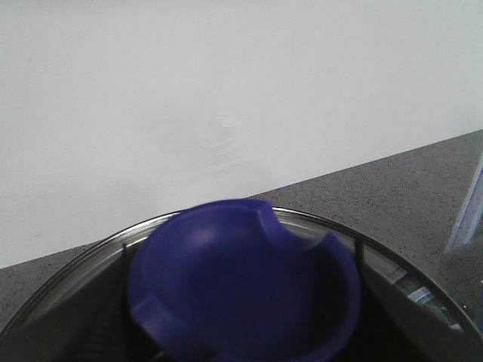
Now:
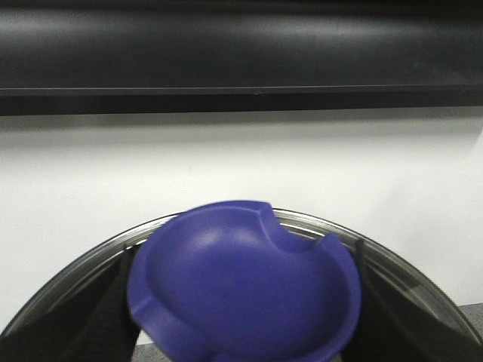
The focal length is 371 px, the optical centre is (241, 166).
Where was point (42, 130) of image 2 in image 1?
out of view
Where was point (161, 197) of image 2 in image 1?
out of view
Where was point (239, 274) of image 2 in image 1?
moved
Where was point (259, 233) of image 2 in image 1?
moved
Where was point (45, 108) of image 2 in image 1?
out of view
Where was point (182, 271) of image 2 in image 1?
moved
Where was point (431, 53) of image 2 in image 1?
out of view
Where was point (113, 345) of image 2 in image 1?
on the gripper
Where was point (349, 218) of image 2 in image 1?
[158, 86]
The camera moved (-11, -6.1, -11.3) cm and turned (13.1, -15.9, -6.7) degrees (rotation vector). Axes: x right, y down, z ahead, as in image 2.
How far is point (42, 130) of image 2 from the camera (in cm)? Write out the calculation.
In image 1: out of view, so can't triangulate
Depth ≈ 37.4 cm
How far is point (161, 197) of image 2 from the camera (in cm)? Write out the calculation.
In image 1: out of view, so can't triangulate
Depth ≈ 42.0 cm
